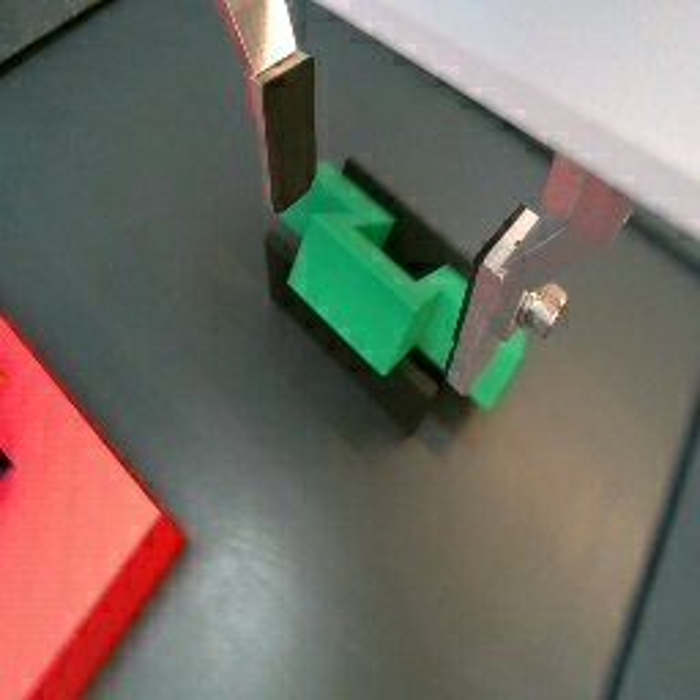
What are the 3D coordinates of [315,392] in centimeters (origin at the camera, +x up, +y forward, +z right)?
(-1.9, 27.5, -1.7)

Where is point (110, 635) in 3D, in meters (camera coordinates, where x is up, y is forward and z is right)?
(-0.103, 0.206, -0.112)

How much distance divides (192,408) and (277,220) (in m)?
0.123

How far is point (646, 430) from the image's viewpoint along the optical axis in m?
0.285

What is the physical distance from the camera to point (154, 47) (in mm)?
373

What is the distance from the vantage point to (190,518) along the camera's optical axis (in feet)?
0.792

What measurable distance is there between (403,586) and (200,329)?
0.174 metres

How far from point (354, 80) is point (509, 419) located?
257 millimetres

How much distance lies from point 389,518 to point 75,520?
6.29 inches

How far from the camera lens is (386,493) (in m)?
0.256

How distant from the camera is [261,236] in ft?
1.026

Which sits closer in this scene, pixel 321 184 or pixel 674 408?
pixel 321 184

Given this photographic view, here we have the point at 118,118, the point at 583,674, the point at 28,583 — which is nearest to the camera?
the point at 28,583

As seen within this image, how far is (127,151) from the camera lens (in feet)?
1.084

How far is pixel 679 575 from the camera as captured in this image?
0.238m

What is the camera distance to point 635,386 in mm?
296

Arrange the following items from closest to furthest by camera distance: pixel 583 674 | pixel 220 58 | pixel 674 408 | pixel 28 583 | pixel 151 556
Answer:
pixel 28 583 < pixel 151 556 < pixel 583 674 < pixel 674 408 < pixel 220 58

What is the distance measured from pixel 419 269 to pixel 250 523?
162mm

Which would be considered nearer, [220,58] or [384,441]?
[384,441]

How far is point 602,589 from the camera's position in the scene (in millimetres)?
247

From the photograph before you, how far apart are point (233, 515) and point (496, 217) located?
0.839ft

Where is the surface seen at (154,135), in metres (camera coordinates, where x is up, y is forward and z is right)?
(0.130, 0.338, -0.149)

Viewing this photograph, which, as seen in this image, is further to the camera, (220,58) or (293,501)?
(220,58)
